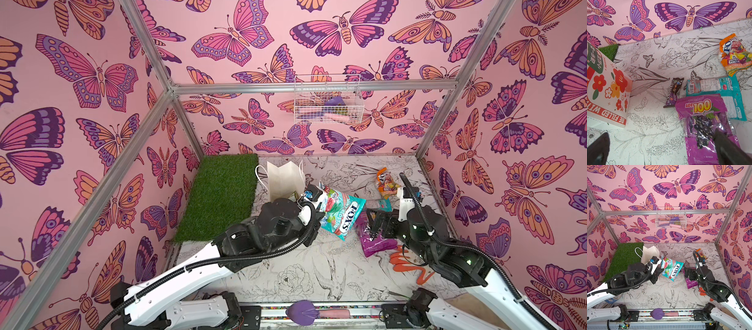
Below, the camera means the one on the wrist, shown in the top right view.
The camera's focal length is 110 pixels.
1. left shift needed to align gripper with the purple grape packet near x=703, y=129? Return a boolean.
false
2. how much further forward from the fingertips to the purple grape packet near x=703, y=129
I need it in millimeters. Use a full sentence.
The along-axis distance from the fingertips to the purple grape packet near x=703, y=129 works out to 119 mm.
